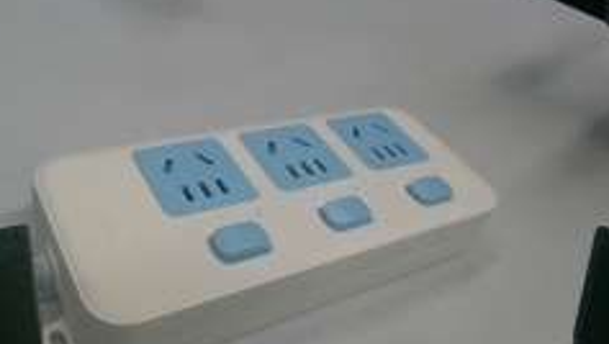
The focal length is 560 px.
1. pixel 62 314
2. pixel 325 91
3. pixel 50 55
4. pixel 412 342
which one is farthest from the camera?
pixel 325 91

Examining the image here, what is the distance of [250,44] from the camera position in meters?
0.336

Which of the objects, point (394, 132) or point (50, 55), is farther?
point (50, 55)

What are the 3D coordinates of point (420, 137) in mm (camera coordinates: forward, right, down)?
(248, 49, -15)

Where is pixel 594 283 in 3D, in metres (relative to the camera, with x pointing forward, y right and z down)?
(0.078, 0.039, 0.015)

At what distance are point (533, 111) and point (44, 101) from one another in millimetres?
286

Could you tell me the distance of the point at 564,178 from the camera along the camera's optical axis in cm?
31.2

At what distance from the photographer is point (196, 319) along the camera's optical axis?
0.508 feet

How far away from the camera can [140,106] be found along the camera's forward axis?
262 millimetres

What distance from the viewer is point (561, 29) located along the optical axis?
1.635 ft

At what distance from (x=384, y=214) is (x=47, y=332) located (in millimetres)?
117

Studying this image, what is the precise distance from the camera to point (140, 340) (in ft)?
0.479

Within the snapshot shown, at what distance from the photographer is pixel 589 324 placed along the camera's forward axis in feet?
0.260

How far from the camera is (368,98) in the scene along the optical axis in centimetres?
32.4

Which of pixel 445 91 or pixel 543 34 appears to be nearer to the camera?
pixel 445 91

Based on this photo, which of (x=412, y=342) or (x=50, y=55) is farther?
(x=50, y=55)

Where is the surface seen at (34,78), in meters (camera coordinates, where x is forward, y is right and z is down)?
(0.256, -0.128, -0.044)

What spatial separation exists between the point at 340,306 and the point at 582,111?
263mm

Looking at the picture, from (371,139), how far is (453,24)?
24.5 cm

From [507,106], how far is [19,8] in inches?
11.54

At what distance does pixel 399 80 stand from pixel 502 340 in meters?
0.184

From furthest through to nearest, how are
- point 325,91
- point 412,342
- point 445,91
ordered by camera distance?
point 445,91, point 325,91, point 412,342

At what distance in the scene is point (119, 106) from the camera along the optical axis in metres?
0.258
